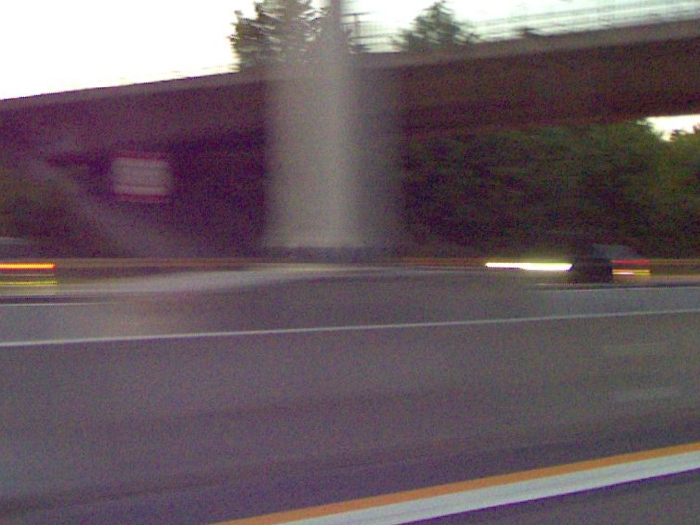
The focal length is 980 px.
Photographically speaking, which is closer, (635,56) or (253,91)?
(635,56)

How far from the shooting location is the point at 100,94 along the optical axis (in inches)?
1472

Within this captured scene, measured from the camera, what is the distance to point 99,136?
40081mm

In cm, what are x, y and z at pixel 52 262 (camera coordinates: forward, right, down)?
(2199, -690, 3)

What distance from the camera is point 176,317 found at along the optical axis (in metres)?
7.52

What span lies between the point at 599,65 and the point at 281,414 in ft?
91.3

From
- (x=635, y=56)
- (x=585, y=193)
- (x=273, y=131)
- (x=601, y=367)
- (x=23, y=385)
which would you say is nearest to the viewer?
(x=23, y=385)

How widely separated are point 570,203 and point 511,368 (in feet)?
148

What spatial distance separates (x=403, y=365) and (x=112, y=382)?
2238 millimetres

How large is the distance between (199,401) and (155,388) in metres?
0.33

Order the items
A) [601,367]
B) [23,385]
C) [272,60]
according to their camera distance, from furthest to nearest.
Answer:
1. [272,60]
2. [601,367]
3. [23,385]

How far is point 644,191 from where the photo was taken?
53438 millimetres

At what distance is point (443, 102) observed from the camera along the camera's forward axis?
35033mm

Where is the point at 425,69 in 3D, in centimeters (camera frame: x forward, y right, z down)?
(3289, 233, -607)

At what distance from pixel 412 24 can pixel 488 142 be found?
20.3 metres

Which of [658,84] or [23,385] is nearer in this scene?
[23,385]

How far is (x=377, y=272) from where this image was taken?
29.6ft

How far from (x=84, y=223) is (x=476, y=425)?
32.1 meters

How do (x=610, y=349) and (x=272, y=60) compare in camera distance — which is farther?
(x=272, y=60)

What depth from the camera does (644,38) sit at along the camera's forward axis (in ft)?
96.6

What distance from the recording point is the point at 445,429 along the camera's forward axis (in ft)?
22.9

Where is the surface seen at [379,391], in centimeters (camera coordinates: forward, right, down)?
(678, 17, 83)

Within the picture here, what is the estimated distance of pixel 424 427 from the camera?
6.94m
